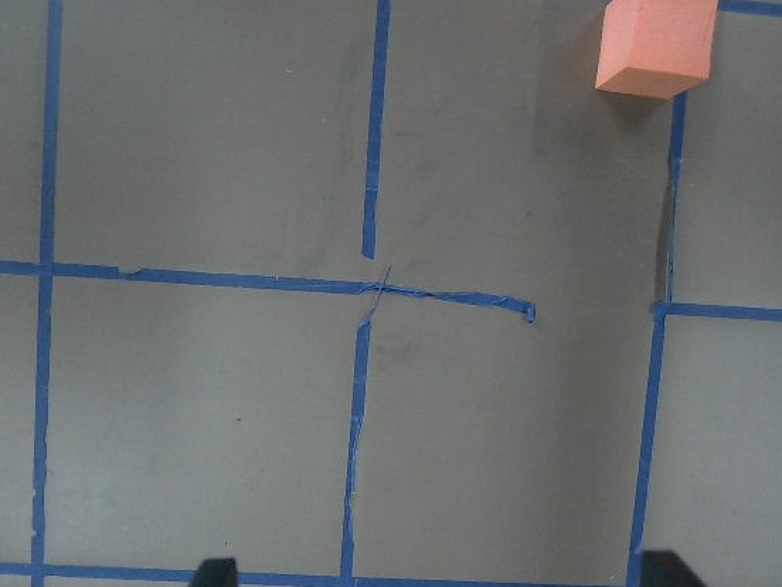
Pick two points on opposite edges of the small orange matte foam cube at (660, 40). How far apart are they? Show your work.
Real span ≈ 7.9 cm
Edges: (602, 33), (710, 47)
Apparent span = √((710 - 602)² + (47 - 33)²) = 109 px
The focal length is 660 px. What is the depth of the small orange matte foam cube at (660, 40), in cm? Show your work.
Distance from the camera = focal length × real span / apparent span = 660 × 7.9 / 109 = 47.8 cm
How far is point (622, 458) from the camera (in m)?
0.535
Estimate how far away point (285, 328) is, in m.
0.513
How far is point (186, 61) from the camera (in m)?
0.493
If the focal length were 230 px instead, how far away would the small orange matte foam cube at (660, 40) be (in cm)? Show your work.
Distance from the camera = focal length × real span / apparent span = 230 × 7.9 / 109 = 16.7 cm
